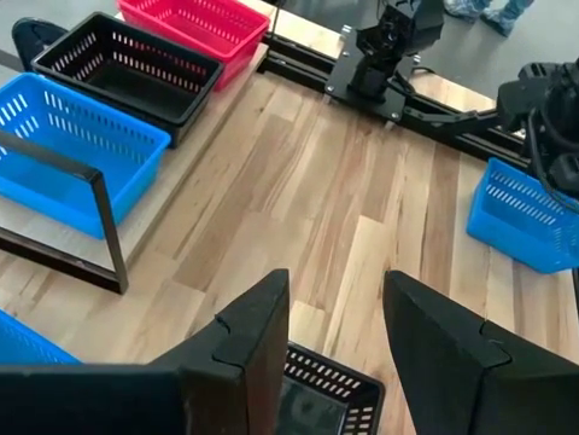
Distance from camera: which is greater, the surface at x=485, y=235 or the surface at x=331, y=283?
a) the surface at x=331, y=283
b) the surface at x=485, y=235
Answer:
b)
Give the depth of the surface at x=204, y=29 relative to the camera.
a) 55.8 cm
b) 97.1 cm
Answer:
a)
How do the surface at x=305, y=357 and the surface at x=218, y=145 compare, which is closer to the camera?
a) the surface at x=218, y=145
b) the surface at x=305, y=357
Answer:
b)
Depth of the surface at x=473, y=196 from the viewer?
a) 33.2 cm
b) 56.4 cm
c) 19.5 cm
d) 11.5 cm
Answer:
b)
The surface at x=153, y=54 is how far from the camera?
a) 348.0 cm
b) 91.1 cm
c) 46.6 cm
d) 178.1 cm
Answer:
c)
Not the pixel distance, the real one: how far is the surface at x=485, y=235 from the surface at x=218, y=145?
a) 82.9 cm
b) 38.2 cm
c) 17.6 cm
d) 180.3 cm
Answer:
b)
